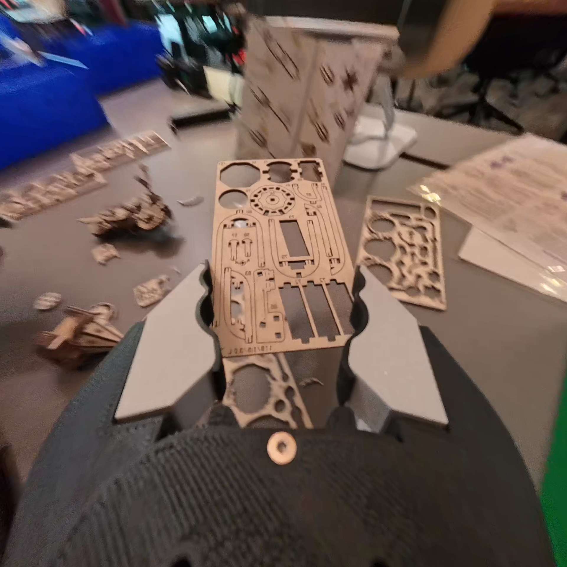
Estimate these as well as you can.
How much more depth does the point at (208, 34) have than the point at (496, 363), in millimeters? Format: JSON -> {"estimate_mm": 2174}
is the camera less than 200 mm away from the point at (553, 290)
Format: JSON -> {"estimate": false}
camera to the point at (10, 272) distance pls
(in millimeters) Format: JSON -> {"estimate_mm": 302}
Please estimate how far the point at (553, 226) lies from the point at (208, 34). (in millimeters) Format: JSON -> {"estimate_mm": 3370}
What's the depth of the point at (516, 337) in this frame, in millimeters? Format: JSON -> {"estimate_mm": 214}
camera to the point at (478, 299) distance pls
(in millimeters) Format: JSON -> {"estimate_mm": 238}
Does the gap between the lens and the point at (553, 226) exceed 100 mm? Format: JSON -> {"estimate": true}
